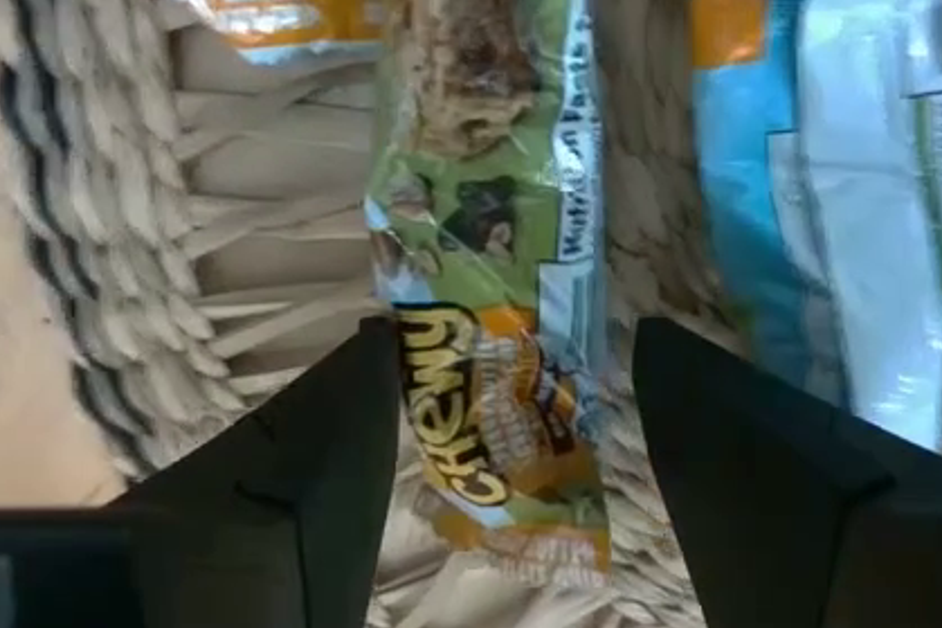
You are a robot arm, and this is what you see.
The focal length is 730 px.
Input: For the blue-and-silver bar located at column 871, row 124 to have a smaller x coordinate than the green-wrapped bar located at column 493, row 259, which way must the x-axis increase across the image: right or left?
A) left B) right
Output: A)
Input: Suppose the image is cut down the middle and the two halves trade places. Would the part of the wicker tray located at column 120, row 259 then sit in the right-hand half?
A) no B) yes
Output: B)
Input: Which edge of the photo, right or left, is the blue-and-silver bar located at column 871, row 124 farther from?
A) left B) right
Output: A)
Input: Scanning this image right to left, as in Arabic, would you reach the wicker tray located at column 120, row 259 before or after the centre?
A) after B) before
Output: A)
